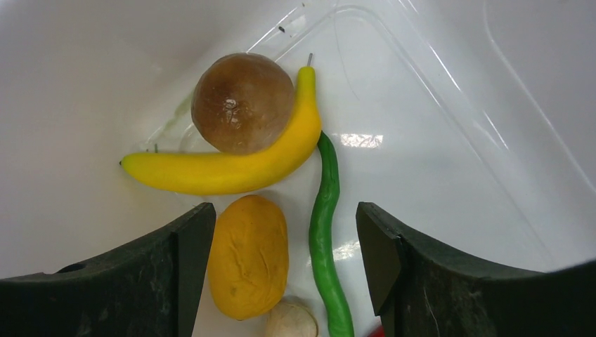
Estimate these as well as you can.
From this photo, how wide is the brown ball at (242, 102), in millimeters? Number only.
67
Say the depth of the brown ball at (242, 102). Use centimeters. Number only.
19.8
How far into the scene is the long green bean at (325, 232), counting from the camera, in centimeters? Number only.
23.9
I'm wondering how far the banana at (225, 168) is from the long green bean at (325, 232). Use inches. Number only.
3.6
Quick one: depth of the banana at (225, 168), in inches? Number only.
8.6
